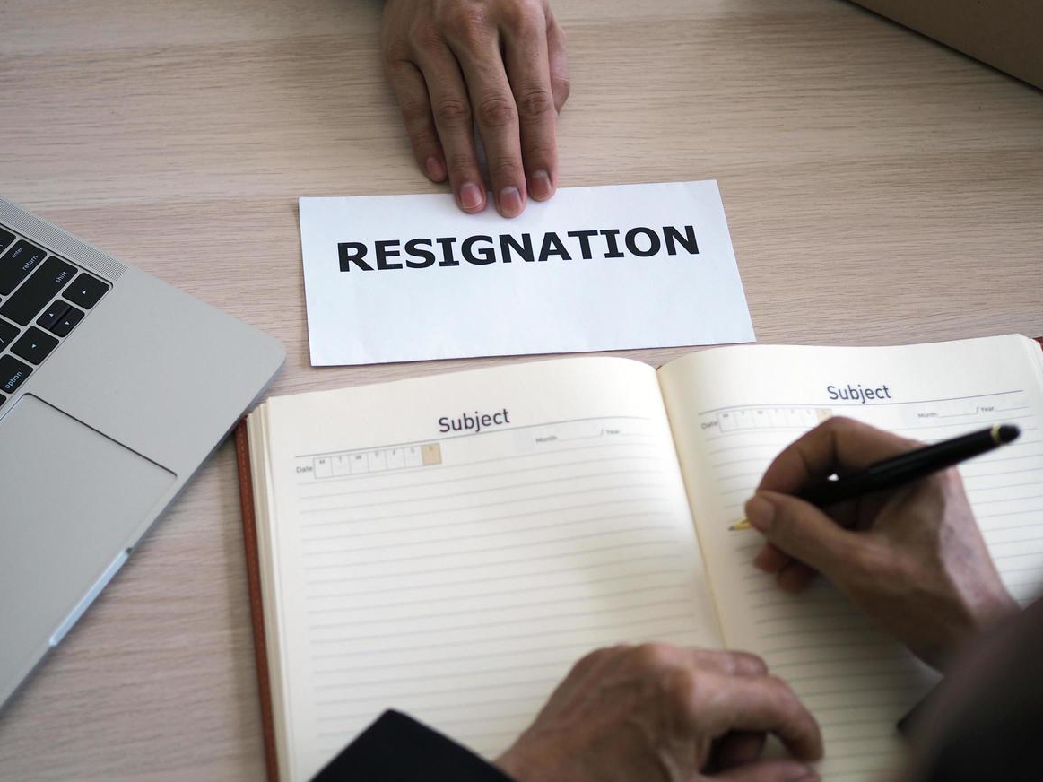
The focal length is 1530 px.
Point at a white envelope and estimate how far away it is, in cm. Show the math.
Location: (518, 273)
Opposite edges: (308, 281), (735, 269)
Span in pixels = sqrt((735 - 308)^2 + (281 - 269)^2) = 427 px
Real span: about 20.4 cm
Depth = focal length * real span / span in pixels = 1530 * 20.4 / 427 = 73.1 cm
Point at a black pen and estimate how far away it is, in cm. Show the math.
Location: (902, 468)
Opposite edges: (730, 525), (1018, 429)
Span in pixels = sqrt((1018 - 730)^2 + (525 - 429)^2) = 304 px
Real span: about 11.8 cm
Depth = focal length * real span / span in pixels = 1530 * 11.8 / 304 = 59.4 cm
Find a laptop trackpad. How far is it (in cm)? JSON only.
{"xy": [2, 551], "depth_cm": 62.3}
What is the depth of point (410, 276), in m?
0.730
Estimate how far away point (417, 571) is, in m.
0.632
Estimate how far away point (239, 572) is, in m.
0.645
